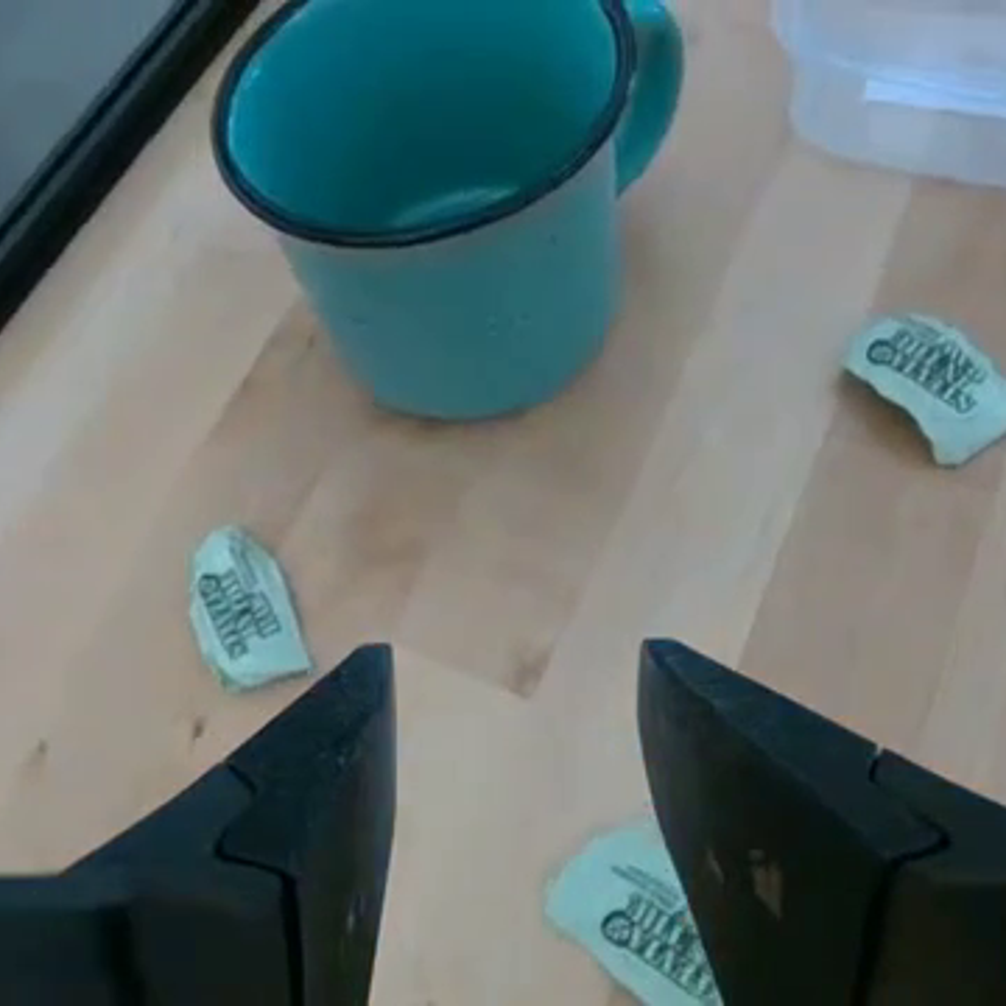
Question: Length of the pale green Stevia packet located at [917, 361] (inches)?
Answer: 1.9 inches

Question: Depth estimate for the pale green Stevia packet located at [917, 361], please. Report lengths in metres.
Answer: 0.264 metres

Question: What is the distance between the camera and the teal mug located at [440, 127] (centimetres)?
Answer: 29.9 centimetres

